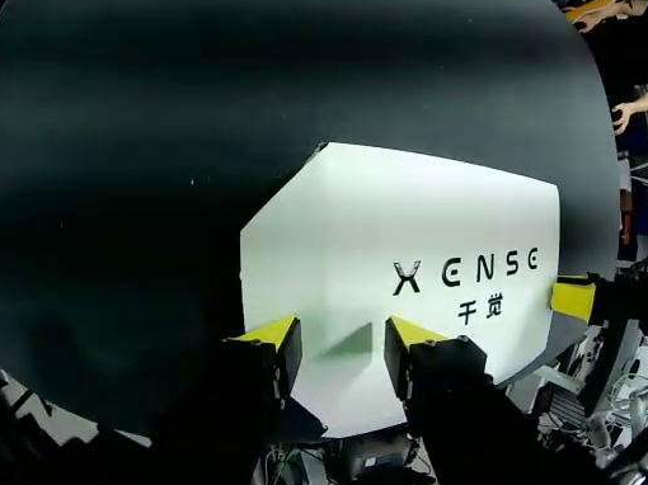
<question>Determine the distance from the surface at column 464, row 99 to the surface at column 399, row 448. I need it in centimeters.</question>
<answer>roughly 105.7 centimeters</answer>
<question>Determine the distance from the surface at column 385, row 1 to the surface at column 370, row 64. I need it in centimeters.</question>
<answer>roughly 7.3 centimeters</answer>
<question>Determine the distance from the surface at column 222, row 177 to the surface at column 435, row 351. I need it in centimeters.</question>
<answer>roughly 12.8 centimeters</answer>
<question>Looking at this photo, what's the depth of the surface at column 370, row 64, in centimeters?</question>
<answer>Approximately 14.7 centimeters.</answer>
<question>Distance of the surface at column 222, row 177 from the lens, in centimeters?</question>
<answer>13.4 centimeters.</answer>
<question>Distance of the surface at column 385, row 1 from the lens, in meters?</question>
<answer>That's 0.143 meters.</answer>
